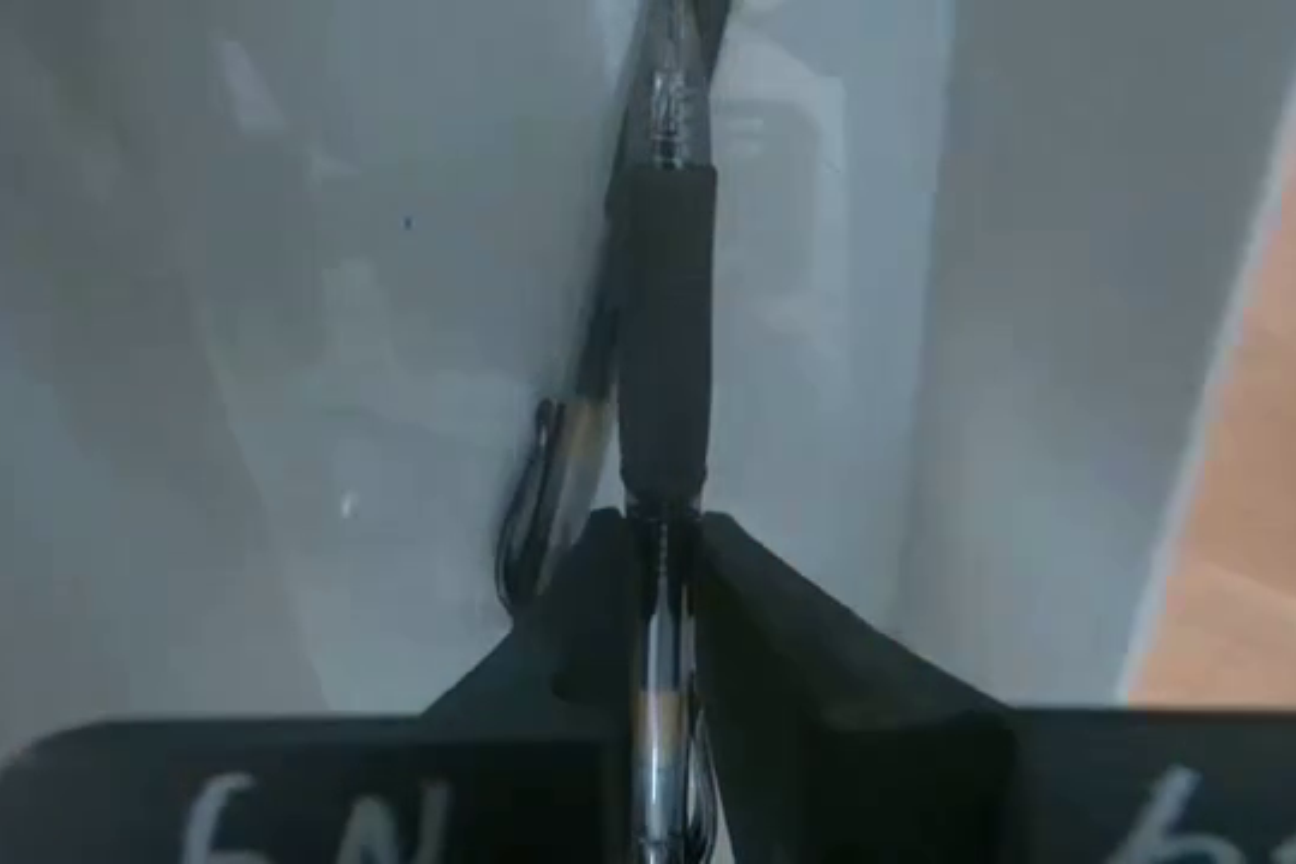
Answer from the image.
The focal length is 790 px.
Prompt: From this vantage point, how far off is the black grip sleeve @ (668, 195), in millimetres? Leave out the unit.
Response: 85

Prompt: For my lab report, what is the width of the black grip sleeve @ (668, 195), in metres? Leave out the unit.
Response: 0.011

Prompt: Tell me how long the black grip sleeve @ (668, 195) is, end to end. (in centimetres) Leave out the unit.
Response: 3.8

